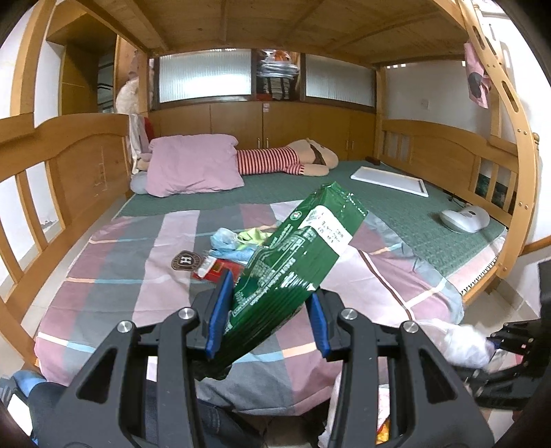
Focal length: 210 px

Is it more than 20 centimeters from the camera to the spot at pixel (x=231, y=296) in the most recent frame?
nope
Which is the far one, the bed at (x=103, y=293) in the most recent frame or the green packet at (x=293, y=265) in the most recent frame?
the bed
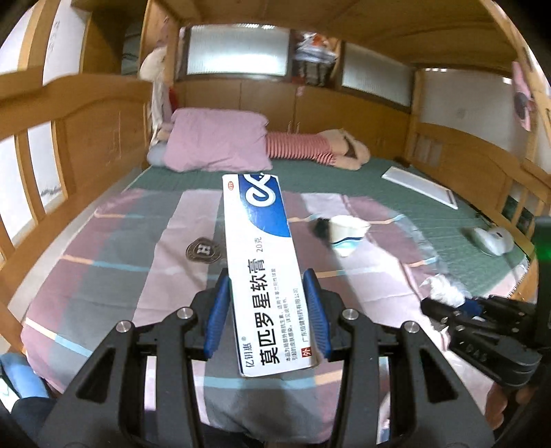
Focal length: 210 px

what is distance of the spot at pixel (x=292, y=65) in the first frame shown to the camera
148.3 centimeters
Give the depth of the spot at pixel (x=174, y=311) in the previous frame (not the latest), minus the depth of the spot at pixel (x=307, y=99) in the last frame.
-94.0 centimeters
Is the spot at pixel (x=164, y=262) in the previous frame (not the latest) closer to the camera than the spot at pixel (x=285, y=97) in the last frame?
yep
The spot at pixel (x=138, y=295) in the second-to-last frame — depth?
38.4 centimeters
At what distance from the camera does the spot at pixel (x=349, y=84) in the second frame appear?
128.5 centimeters
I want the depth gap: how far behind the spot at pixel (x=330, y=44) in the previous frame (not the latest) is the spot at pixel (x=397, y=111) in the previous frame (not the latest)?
31.4 centimeters
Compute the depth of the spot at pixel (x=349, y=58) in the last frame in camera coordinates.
117.0 centimeters
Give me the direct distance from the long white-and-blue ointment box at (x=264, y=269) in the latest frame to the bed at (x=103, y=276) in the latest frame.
40.4 centimeters
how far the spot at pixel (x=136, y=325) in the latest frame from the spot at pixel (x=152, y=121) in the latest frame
107.6 centimeters
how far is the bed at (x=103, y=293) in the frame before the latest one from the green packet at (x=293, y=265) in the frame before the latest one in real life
50.4 centimeters
